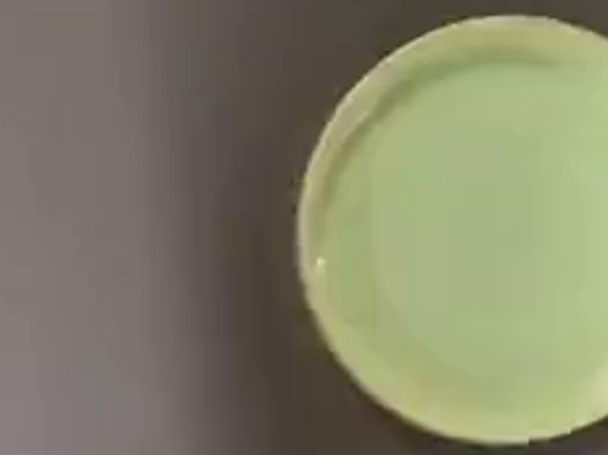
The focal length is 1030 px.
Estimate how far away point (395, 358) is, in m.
0.459
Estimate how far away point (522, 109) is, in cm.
45.6
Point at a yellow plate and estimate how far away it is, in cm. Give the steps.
Position in the image: (503, 212)
Opposite edges: (504, 17), (504, 443)
Apparent size = 443 - 17 = 426 px
True size ≈ 18.6 cm
Distance from the camera = focal length × true size / apparent size = 1030 × 18.6 / 426 = 45.0 cm
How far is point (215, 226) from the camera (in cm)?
45.9
